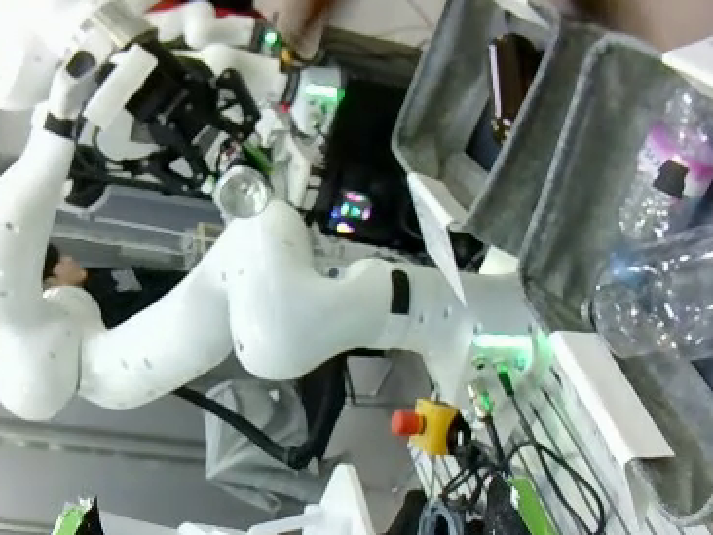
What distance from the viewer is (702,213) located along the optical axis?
453mm

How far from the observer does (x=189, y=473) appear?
3287 mm

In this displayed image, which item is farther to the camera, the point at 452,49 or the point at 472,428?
the point at 472,428

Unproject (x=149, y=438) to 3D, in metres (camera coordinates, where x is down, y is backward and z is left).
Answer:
(0.854, -3.362, 1.036)

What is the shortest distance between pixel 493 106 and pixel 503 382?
0.336 m

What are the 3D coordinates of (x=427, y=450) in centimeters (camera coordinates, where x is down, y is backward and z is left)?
(25.8, -98.2, -10.4)

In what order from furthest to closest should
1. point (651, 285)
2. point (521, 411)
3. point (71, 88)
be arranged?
point (521, 411)
point (71, 88)
point (651, 285)

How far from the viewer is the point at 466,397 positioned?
0.909 meters

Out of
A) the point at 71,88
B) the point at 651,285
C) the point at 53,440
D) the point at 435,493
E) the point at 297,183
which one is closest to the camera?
the point at 651,285

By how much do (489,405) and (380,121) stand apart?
3.115ft

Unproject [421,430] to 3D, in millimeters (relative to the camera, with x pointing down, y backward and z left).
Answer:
(233, -995, -96)

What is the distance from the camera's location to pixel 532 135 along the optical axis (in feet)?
1.795

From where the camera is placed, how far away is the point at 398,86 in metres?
1.622

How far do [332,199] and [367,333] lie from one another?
95.0 centimetres

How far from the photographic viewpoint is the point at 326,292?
30.40 inches

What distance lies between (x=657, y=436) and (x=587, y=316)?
0.493 ft

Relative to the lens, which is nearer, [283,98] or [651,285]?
[651,285]

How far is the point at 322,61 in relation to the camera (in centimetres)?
162.8

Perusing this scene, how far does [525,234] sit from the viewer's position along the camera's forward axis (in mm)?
577

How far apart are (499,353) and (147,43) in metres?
0.526

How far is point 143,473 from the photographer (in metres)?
3.194

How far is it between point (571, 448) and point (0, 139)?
4.581 m

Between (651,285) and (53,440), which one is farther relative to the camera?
(53,440)
